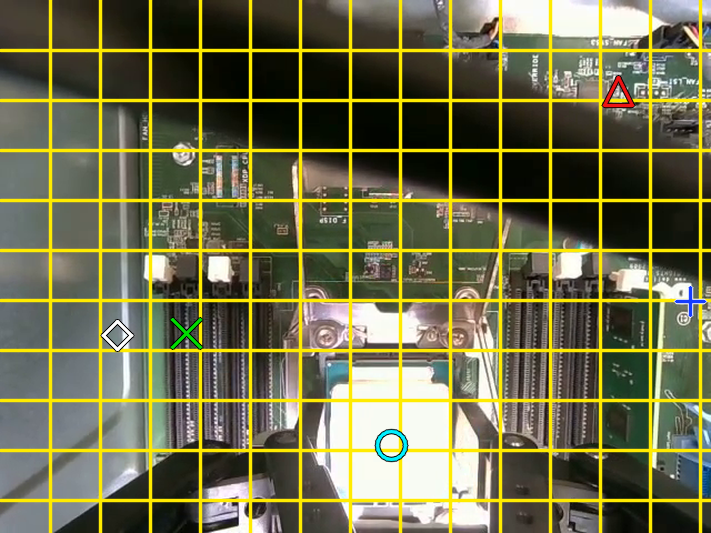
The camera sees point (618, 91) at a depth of 15.7 centimeters.
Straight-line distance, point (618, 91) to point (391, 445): 14.9 centimeters.
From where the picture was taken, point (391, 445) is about 14.6 centimeters away.
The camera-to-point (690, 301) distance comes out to 16.2 centimeters.
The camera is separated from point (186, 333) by 15.6 centimeters.
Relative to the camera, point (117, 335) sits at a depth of 14.8 centimeters.
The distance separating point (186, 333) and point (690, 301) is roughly 18.6 centimeters.
